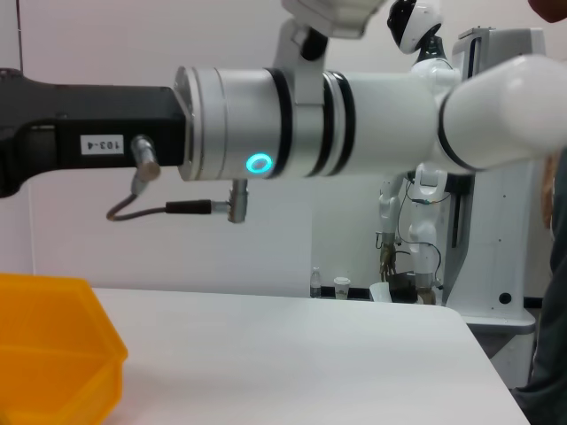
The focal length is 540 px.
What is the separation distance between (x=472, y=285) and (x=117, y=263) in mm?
1543

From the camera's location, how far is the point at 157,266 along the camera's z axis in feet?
2.560

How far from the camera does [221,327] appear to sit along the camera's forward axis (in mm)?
646

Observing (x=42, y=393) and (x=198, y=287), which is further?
(x=198, y=287)

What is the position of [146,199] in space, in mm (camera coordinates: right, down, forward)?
(-184, -21, 764)

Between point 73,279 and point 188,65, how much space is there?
39.3cm

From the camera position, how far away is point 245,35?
2.355 ft

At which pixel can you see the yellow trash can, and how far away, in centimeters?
(53,353), 44.0 centimeters

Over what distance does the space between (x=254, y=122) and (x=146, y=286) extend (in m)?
0.489

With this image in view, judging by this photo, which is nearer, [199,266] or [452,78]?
[199,266]

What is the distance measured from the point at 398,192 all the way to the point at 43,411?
79.88 inches

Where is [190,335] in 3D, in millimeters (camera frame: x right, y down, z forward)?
(-100, 140, 625)

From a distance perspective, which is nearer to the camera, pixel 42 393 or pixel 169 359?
pixel 42 393

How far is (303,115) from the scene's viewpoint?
1.206 feet

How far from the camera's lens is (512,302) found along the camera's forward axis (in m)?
1.964

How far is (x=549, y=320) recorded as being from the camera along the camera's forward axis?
1470mm

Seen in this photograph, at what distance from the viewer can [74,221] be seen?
2.540 ft

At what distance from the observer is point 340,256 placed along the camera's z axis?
9.137 ft
